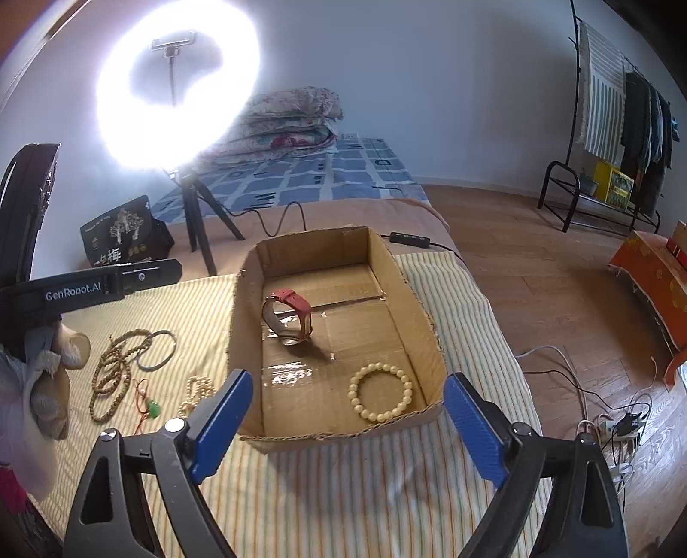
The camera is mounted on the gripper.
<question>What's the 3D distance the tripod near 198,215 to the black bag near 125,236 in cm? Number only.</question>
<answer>22.5</answer>
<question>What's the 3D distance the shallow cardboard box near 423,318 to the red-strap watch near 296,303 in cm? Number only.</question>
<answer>12.3</answer>
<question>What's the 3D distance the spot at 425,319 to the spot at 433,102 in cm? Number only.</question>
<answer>160.4</answer>
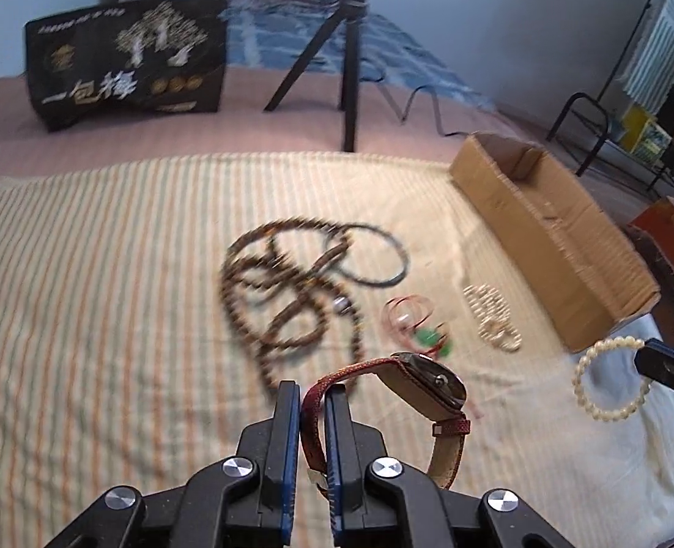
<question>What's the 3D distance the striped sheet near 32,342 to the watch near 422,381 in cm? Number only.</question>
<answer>23.1</answer>
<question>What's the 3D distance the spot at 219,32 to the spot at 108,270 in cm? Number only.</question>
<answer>29.0</answer>
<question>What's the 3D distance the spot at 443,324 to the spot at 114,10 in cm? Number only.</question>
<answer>44.4</answer>
